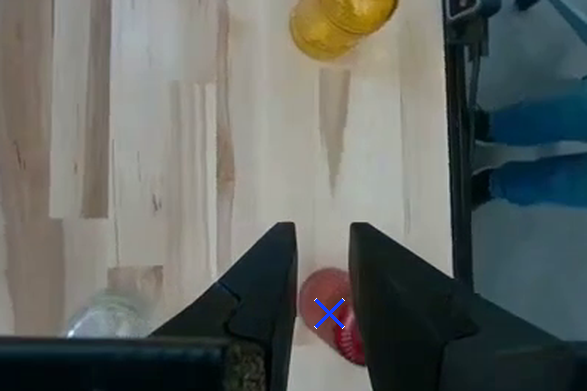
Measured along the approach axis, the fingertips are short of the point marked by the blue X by 20 cm.
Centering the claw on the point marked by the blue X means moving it 2 cm to the right and 17 cm down.
